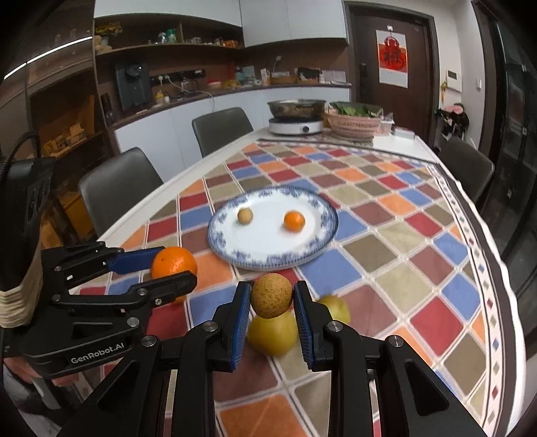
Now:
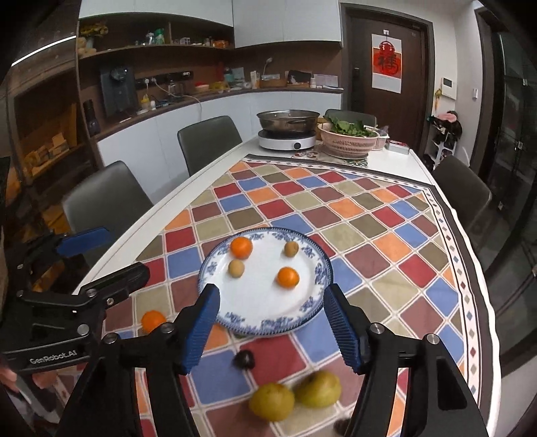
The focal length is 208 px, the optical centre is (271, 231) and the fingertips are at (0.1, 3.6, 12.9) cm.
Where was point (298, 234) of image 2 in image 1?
[304, 190]
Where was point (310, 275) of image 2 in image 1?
[316, 221]
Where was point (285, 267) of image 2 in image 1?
[291, 211]
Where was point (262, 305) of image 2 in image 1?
[269, 244]
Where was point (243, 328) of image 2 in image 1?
[248, 263]
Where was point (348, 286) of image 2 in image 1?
[352, 231]
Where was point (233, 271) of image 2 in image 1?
[242, 218]
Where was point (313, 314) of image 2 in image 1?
[318, 249]
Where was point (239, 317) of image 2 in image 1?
[245, 253]
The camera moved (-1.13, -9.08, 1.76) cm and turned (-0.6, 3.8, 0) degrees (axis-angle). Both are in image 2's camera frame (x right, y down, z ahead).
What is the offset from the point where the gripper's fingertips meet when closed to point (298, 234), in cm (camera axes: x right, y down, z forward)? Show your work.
Match in image 1: (304, 190)
Lens distortion: small
With the camera's turn undone = (304, 190) rotated by (0.6, -3.8, 0) degrees = (290, 188)
Shift in y = 188 - 234 = -46 px
Pixels from centre = 188 - 231 = -43 px
Depth = (focal length * move down - pixels from centre * move ahead) / shift = (208 * (-9.08) - (-43) * 1.76) / (-46) = (-1888.64 - (-75.68)) / (-46) = -1812.96 / (-46) = 39.4 cm
Right of the camera ~ 5.1 cm
Down from the camera ~ 0.4 cm
Offset = (right, down, depth) - fingertips = (5.1, 0.4, 39.4) - (0.1, 3.6, 12.9) = (5.0, -3.2, 26.5) cm
Would closing now pinch that exact spot? no
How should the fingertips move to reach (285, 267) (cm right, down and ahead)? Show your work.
Match in image 1: (291, 211)
Lens distortion: small
With the camera's turn undone = (291, 211) rotated by (0.6, -3.8, 0) degrees = (277, 209)
Shift in y = 209 - 267 = -58 px
Pixels from centre = 209 - 231 = -22 px
Depth = (focal length * move down - pixels from centre * move ahead) / shift = (208 * (-9.08) - (-22) * 1.76) / (-58) = (-1888.64 - (-38.72)) / (-58) = -1849.92 / (-58) = 31.9 cm
Right of the camera = (x - centre x) * depth / focal length = (285 - 271) * 31.9 / 208 = 2.1 cm
Down from the camera = (y - centre y) * depth / focal length = (267 - 231) * 31.9 / 208 = 5.5 cm
Offset = (right, down, depth) - fingertips = (2.1, 5.5, 31.9) - (0.1, 3.6, 12.9) = (2.0, 1.9, 19.0) cm
Would closing now pinch that exact spot? no
